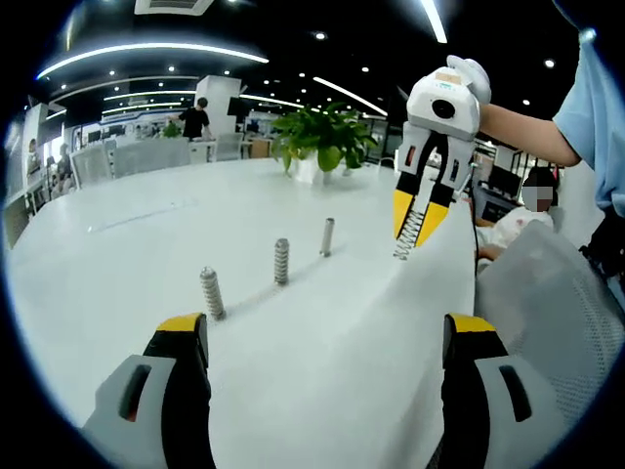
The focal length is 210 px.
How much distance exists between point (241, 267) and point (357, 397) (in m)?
0.208

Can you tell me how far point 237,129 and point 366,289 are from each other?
216.81 inches

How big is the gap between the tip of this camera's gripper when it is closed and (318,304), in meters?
0.107

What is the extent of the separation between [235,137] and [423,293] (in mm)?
3454

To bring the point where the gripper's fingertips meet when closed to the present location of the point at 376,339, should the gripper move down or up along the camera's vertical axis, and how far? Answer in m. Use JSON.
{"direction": "down", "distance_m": 0.052}

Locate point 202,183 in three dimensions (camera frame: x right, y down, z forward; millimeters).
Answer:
(-402, -153, 609)

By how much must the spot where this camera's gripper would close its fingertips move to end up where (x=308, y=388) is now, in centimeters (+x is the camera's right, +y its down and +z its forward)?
(-1.4, 6.7, 1.1)

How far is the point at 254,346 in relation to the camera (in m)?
0.156

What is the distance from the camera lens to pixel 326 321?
0.645 feet

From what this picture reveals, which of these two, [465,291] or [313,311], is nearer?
[313,311]

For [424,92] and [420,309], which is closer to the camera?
[424,92]

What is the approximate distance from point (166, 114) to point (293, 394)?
20.526 ft

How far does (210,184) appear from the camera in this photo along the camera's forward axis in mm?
599

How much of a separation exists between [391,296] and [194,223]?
1.187ft

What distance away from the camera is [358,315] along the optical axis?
209 millimetres

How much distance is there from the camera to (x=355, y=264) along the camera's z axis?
302 millimetres

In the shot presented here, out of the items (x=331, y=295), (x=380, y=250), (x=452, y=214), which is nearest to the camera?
(x=331, y=295)

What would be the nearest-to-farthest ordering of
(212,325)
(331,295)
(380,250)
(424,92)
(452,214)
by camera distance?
(424,92)
(212,325)
(331,295)
(380,250)
(452,214)

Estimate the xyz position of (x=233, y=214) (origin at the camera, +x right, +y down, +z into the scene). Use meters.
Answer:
(-0.182, -0.029, 0.406)

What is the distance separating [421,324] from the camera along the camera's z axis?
19.8 cm

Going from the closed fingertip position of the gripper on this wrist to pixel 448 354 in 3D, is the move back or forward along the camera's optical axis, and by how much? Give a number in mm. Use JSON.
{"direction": "back", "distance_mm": 46}

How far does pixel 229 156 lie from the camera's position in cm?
294.6

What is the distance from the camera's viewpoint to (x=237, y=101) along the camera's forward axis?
128.30 inches

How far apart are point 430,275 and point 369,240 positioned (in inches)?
5.16

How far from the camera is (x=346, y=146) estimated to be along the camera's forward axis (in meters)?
0.656

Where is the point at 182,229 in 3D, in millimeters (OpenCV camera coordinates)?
(-255, 2, 318)

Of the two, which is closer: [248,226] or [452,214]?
[248,226]
